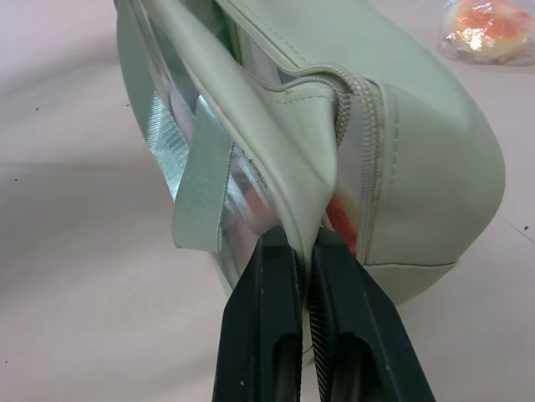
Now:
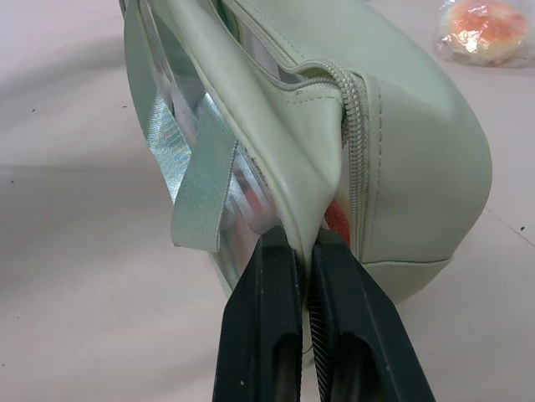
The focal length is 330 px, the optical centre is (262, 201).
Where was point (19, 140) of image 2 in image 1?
[21, 139]
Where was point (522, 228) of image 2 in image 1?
[526, 227]
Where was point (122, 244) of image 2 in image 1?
[122, 244]
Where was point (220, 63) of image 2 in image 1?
[216, 63]
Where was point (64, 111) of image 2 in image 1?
[66, 110]
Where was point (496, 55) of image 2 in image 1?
[501, 53]
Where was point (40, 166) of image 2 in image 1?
[42, 165]
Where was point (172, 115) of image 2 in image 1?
[171, 115]
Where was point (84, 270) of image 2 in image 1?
[85, 269]
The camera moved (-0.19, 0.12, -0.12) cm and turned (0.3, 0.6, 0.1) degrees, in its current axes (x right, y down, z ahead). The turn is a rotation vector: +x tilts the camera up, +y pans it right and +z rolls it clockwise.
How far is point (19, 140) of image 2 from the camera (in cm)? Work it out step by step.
Match in image 1: (21, 139)
Lens distortion: small
Corrected for the turn = (21, 139) rotated by (-0.3, -0.6, -0.1) degrees = (16, 141)
Disparity in x = 16 − 19 = -3 px, too small to triangulate
Depth by eye ≈ 30.3 cm
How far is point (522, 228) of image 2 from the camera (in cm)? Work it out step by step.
Match in image 1: (526, 227)
Lens distortion: small
Corrected for the turn = (526, 227) rotated by (-0.3, -0.6, -0.1) degrees = (521, 228)
Disparity in x = 521 − 522 = -1 px, too small to triangulate
Depth by eye ≈ 23.2 cm
